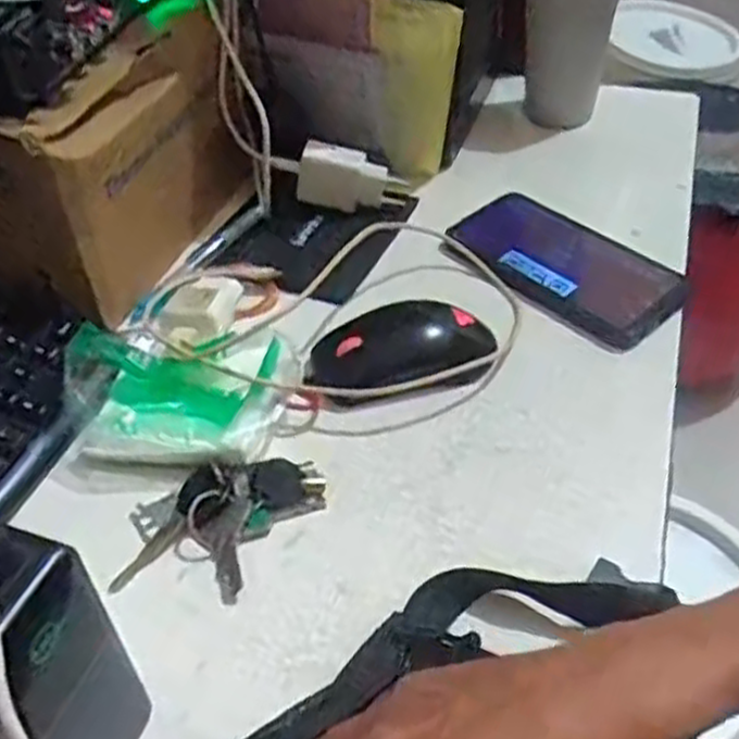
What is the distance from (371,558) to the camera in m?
0.426

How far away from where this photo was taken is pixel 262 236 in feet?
1.994

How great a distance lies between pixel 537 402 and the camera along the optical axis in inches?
19.19

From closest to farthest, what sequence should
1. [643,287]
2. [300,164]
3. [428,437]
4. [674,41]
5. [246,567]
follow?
[246,567] → [428,437] → [643,287] → [300,164] → [674,41]

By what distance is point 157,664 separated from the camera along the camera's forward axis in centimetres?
39.1

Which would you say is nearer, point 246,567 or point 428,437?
point 246,567

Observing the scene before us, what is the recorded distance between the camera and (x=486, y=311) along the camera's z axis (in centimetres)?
53.8

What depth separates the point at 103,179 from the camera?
0.500 meters

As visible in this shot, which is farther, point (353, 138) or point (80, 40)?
point (353, 138)

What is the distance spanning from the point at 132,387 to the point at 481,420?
0.654 ft

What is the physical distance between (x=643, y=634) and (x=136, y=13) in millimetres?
487

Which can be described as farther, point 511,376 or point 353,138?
point 353,138

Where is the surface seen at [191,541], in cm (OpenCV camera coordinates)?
(-9.0, 8.8, 43.3)

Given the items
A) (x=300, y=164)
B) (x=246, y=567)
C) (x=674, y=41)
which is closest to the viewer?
(x=246, y=567)

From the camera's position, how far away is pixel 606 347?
1.695 feet

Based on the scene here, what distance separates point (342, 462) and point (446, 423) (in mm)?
64

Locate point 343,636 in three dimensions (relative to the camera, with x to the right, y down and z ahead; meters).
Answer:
(-0.012, 0.124, 0.394)

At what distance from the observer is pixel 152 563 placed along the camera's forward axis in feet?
1.404

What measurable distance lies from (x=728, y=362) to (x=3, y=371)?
1.234 meters

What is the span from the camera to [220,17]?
57.2cm

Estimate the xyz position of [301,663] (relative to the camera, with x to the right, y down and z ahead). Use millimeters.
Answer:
(-31, 134, 387)

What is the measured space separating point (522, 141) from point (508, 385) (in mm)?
323

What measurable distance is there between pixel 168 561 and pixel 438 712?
0.195 m
